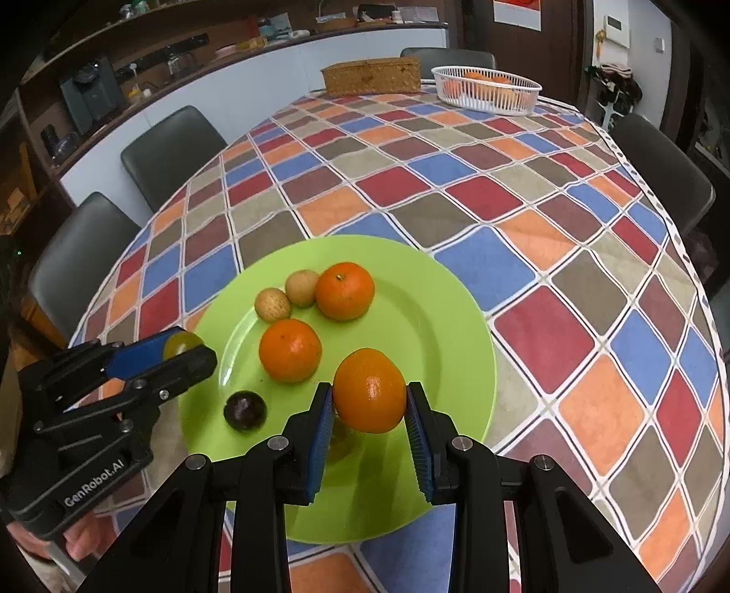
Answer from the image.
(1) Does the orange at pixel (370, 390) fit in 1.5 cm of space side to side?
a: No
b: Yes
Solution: a
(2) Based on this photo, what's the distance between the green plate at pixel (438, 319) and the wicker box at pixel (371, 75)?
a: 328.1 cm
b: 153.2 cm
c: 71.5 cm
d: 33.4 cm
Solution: c
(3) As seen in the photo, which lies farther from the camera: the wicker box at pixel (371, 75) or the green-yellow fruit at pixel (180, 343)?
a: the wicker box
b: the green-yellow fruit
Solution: a
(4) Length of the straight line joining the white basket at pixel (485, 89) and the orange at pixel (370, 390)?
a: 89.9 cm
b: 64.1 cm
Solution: b
